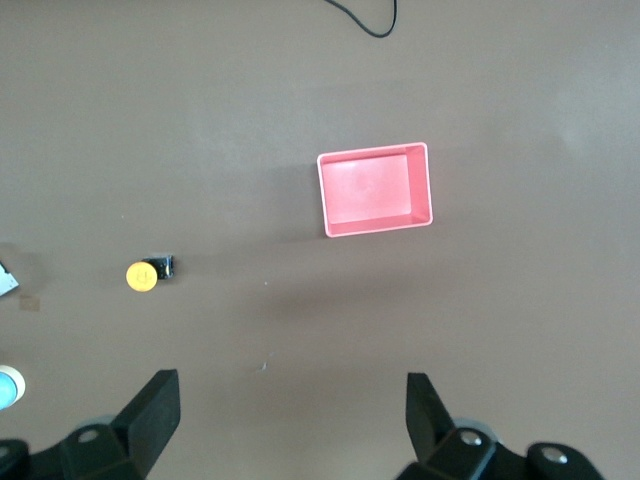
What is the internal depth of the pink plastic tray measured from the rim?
around 0.06 meters

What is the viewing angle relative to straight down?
around 8°

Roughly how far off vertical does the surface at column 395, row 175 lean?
around 88°

